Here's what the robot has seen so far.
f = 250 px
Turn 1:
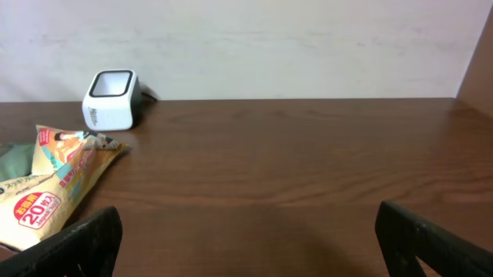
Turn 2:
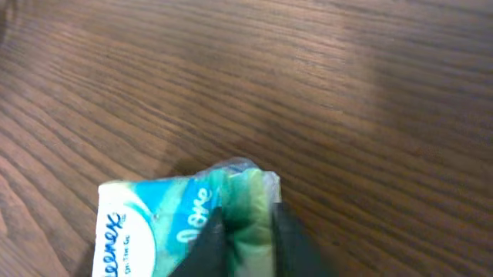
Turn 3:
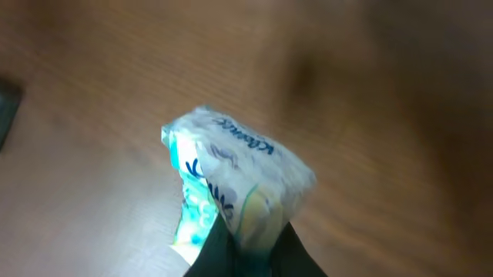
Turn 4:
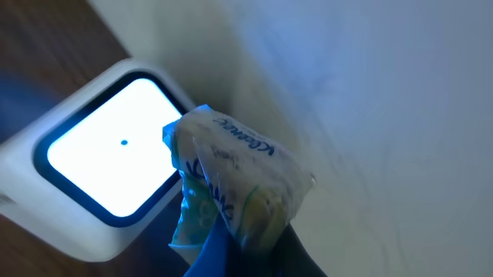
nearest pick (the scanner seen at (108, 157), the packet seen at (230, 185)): the packet
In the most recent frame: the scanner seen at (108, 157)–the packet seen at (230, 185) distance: 11 centimetres
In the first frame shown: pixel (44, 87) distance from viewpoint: 59 centimetres
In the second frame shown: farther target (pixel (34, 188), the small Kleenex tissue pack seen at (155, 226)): pixel (34, 188)
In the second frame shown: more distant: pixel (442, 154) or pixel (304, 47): pixel (304, 47)
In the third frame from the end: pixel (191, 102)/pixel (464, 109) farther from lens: pixel (191, 102)
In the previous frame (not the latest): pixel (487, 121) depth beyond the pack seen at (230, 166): 16 centimetres
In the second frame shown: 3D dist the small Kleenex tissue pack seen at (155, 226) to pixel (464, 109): 13 centimetres
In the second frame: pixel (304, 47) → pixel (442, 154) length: 8 centimetres
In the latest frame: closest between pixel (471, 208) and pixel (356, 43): pixel (356, 43)
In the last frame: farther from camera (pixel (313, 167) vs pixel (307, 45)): pixel (313, 167)
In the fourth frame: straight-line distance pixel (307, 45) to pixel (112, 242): 17 centimetres
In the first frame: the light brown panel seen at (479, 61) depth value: 56 centimetres
